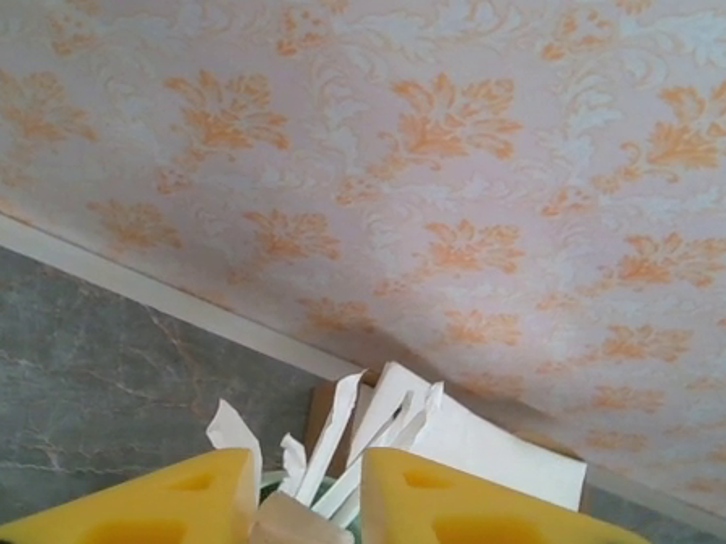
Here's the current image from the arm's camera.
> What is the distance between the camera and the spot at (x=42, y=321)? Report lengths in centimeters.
It's about 34.5 centimeters away.
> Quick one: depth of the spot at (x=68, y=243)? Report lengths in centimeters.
About 36.7 centimeters from the camera.
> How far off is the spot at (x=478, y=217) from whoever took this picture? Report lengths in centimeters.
I'd estimate 31.2 centimeters.
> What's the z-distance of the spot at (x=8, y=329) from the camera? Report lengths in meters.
0.332 meters, roughly.
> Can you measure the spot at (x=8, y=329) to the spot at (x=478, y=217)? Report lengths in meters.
The distance is about 0.256 meters.
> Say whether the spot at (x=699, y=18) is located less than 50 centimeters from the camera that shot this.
yes
